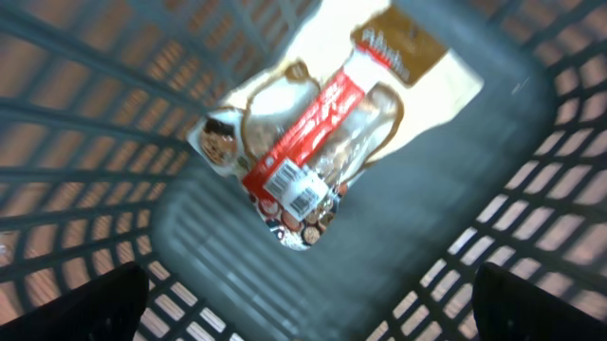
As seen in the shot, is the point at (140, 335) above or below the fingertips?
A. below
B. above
A
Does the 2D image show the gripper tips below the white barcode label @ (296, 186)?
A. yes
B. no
A
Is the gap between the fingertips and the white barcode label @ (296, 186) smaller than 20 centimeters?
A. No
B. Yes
B
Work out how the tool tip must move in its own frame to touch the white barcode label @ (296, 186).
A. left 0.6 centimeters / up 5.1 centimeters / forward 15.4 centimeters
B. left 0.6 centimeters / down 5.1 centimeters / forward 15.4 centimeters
B
